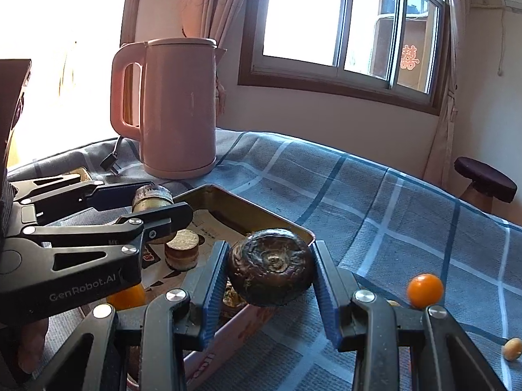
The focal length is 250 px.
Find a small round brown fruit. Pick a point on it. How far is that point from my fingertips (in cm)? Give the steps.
Where the fingertips would meet: at (269, 251), depth ~ 12.9 cm
Small round brown fruit: at (270, 265), depth ~ 10.0 cm
Forward = object depth - fingertip depth = 10.0 - 12.9 = -2.9 cm
Right of the fingertips ~ 0.0 cm
Down from the fingertips ~ -0.2 cm
Total distance = sqrt(forward**2 + right**2 + down**2) = sqrt((-2.9)**2 + 0.0**2 + (-0.2)**2) = 2.9 cm
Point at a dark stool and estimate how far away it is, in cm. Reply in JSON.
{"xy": [475, 196], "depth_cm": 143.7}
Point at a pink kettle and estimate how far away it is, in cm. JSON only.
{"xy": [174, 131], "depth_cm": 37.5}
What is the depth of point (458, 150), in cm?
188.6
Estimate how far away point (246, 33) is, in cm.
99.9
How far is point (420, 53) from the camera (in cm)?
163.1
